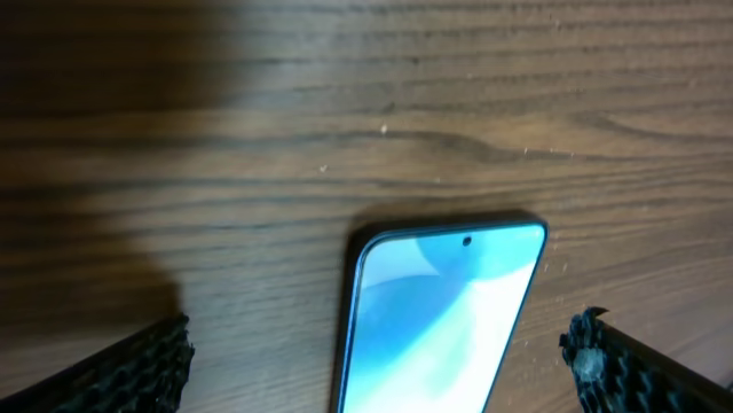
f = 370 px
* **the phone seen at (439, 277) forward offset from the fingertips along the approach axis:** 2.8 centimeters
* **left/right shift for the phone:** right 2.4 centimeters
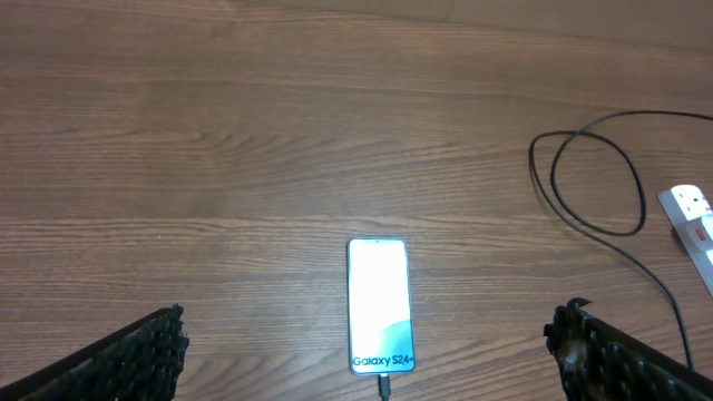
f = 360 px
* **the phone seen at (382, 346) forward offset from the fingertips along the approach axis:** 23.0 centimeters
* **left/right shift for the phone:** right 2.9 centimeters
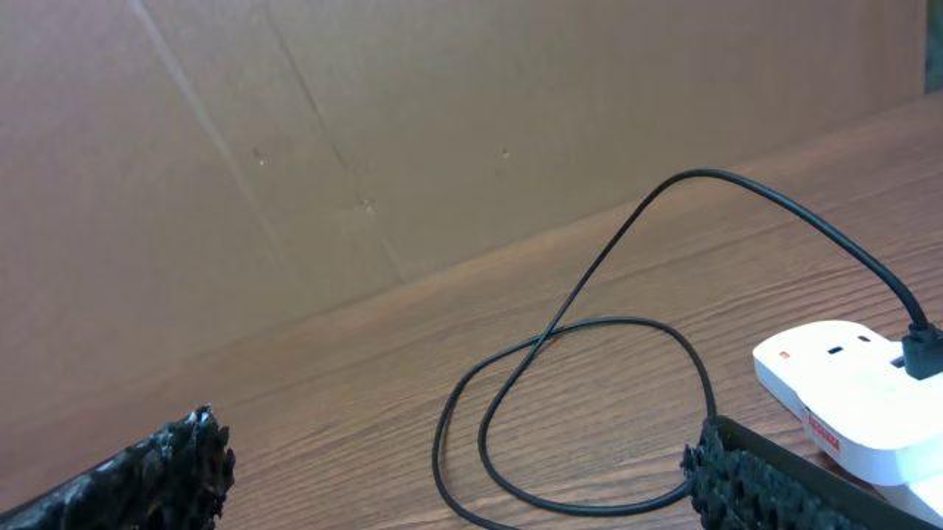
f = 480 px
* **the black plug forward offset from the fingertips along the approach axis:** 9.6 centimeters
* **left/right shift for the black plug:** right 19.0 centimeters
